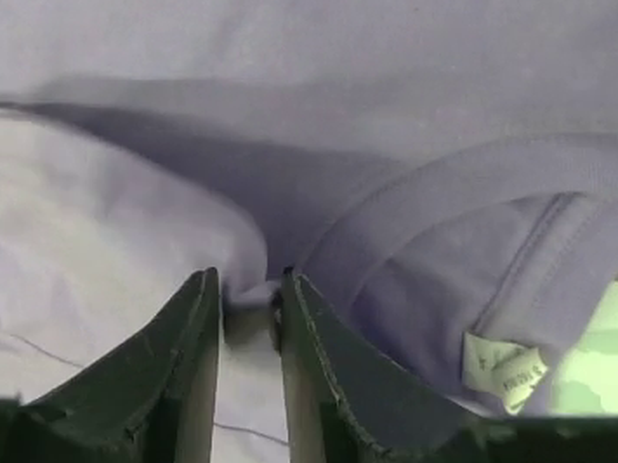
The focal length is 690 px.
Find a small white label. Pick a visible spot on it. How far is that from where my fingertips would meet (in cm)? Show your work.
Where the fingertips would meet: at (247, 283), depth ≈ 14.9 cm
Small white label: at (507, 371), depth ≈ 21.1 cm
Ahead = object depth - fingertip depth = 21.1 - 14.9 = 6.2 cm
Right of the fingertips ≈ 8.0 cm
Down from the fingertips ≈ 3.5 cm
Straight-line distance = √(ahead² + right² + down²) = √(6.2² + 8.0² + 3.5²) = 10.7 cm
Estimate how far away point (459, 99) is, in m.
0.187
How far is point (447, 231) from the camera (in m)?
0.205
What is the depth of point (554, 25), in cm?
17.0
